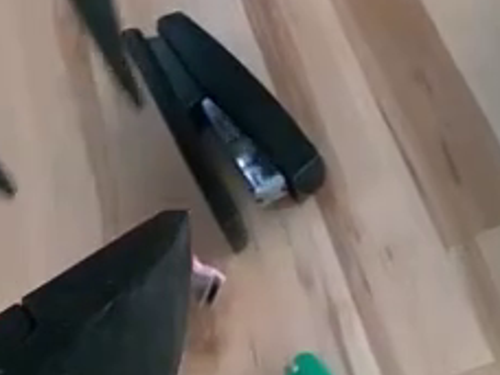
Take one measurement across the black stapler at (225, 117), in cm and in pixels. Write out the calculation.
Real size ≈ 4.7 cm
Opposite edges: (178, 143), (271, 93)
Size in the image = √((271 - 178)² + (143 - 93)²) = 106 px
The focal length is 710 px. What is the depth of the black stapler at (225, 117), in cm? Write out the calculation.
Depth = focal length · real size / size in the image = 710 · 4.7 / 106 = 31.5 cm
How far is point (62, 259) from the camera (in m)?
0.331
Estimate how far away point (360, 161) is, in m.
0.333
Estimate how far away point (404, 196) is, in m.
0.320
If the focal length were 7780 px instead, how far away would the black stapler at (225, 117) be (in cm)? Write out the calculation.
Depth = focal length · real size / size in the image = 7780 · 4.7 / 106 = 345.0 cm
